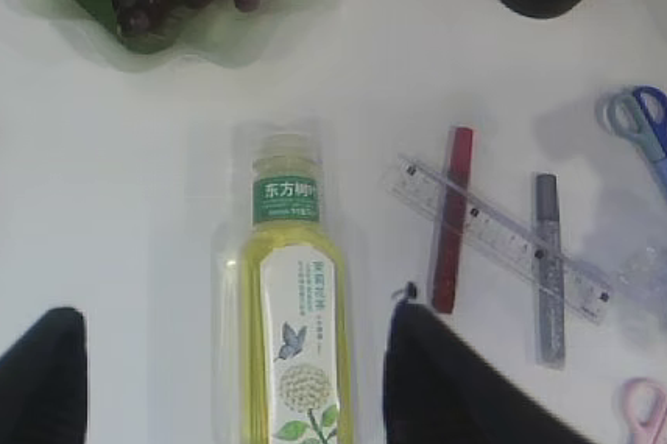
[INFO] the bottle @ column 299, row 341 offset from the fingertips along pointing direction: 26.0 centimetres
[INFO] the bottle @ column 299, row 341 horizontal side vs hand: right
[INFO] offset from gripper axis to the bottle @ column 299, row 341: 3.8 centimetres right, 17.6 centimetres down
